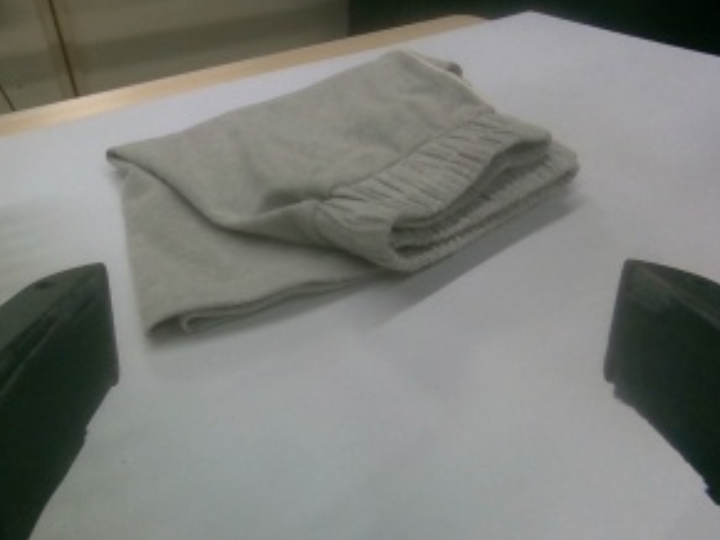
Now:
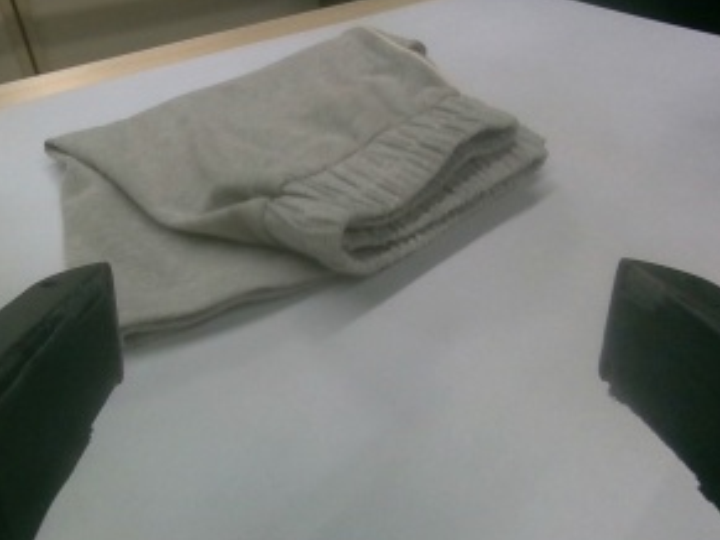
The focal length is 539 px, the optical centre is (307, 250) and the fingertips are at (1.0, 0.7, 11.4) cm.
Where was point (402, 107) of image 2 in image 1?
[440, 122]
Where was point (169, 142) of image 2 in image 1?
[221, 152]
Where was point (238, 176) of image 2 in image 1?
[289, 181]
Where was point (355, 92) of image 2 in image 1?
[395, 109]
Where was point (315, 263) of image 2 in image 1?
[362, 261]
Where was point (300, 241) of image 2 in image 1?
[350, 239]
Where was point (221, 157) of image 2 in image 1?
[272, 165]
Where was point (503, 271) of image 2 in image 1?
[538, 274]
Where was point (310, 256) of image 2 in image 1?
[358, 254]
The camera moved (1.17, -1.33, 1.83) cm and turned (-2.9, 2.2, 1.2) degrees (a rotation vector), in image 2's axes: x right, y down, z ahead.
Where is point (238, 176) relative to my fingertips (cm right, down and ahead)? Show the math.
Same point in image 1: (289, 181)
Lens distortion: small
With the camera's turn undone = (289, 181) rotated by (2.9, -2.2, -1.2) degrees = (266, 154)
Disparity in x = 266 - 238 = 28 px
Pixels from centre = 266 - 307 = -41 px
Depth = (focal length * move right - pixels from centre * move ahead) / disparity = (539 * 1.17 - (-41) * 1.83) / 28 = (630.63 - (-75.03)) / 28 = 705.66 / 28 = 25.2 cm
Right of the camera = (x - centre x) * depth / focal length = (238 - 307) * 25.2 / 539 = -3.2 cm
Down from the camera = (y - centre y) * depth / focal length = (176 - 250) * 25.2 / 539 = -3.5 cm
Offset = (right, down, depth) - fingertips = (-3.2, -3.5, 25.2) - (1.0, 0.7, 11.4) = (-4.2, -4.2, 13.8) cm
Would closing now pinch that exact spot? no
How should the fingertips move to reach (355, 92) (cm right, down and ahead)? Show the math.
Same point in image 1: (395, 109)
Lens distortion: small
With the camera's turn undone = (395, 109) rotated by (2.9, -2.2, -1.2) degrees = (372, 79)
Disparity in x = 372 - 355 = 17 px
Pixels from centre = 372 - 307 = 65 px
Depth = (focal length * move right - pixels from centre * move ahead) / disparity = (539 * 1.17 - 65 * 1.83) / 17 = (630.63 - 118.95) / 17 = 511.68 / 17 = 30.1 cm
Right of the camera = (x - centre x) * depth / focal length = (355 - 307) * 30.1 / 539 = 2.7 cm
Down from the camera = (y - centre y) * depth / focal length = (92 - 250) * 30.1 / 539 = -8.8 cm
Offset = (right, down, depth) - fingertips = (2.7, -8.8, 30.1) - (1.0, 0.7, 11.4) = (1.7, -9.5, 18.7) cm
Would closing now pinch that exact spot? no
